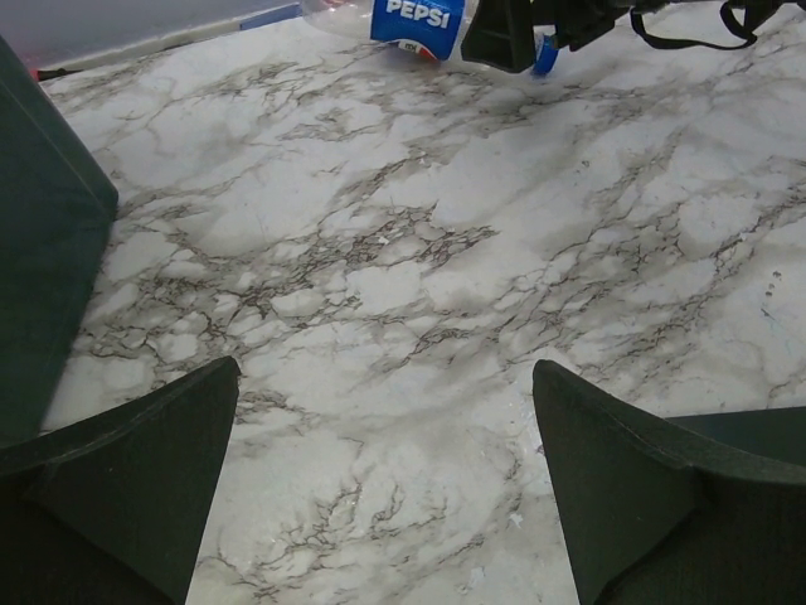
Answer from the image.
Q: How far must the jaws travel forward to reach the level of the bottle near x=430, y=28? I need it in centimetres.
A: Roughly 38.5 cm ahead of the tips.
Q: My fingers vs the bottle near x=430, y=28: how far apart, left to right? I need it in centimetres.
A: For the bottle near x=430, y=28: 2.7 cm to the right.
